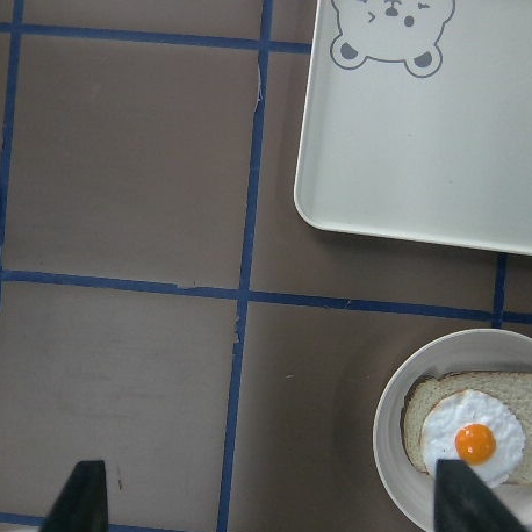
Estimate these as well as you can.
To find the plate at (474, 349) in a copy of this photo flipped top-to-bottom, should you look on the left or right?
right
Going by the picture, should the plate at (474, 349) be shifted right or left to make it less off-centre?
left
